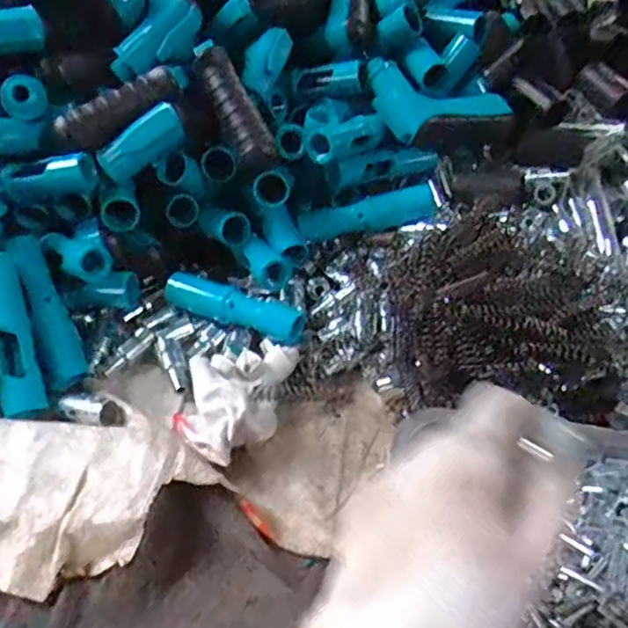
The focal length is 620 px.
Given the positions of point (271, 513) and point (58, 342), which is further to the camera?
point (58, 342)

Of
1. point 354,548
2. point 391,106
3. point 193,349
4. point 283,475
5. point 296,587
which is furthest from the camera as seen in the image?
point 391,106

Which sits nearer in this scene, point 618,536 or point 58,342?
point 618,536

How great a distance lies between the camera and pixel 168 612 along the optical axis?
0.373m

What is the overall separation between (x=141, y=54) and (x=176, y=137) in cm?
8.0

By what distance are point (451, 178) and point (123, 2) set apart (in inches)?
12.95

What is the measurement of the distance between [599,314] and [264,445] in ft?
0.903

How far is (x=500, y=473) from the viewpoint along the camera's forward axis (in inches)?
10.24

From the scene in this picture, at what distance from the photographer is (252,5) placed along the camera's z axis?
1.813ft

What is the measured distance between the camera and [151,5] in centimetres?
52.1

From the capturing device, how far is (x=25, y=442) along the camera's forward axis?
410 millimetres

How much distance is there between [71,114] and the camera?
48.8 centimetres

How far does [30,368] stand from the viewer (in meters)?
0.441

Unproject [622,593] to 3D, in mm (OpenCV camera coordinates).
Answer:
(185, 167, 372)

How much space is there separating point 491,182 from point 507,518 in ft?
1.293

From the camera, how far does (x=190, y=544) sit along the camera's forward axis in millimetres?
392

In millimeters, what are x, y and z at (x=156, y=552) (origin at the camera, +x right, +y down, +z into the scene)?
(-98, 148, 386)

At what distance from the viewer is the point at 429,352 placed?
1.558ft

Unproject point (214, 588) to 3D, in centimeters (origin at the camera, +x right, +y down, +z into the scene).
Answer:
(-6.1, 16.9, 38.2)

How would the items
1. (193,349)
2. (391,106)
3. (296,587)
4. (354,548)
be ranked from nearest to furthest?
(354,548) < (296,587) < (193,349) < (391,106)

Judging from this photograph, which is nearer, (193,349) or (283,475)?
(283,475)

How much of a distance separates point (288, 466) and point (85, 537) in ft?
0.472

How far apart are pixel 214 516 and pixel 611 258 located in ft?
1.326
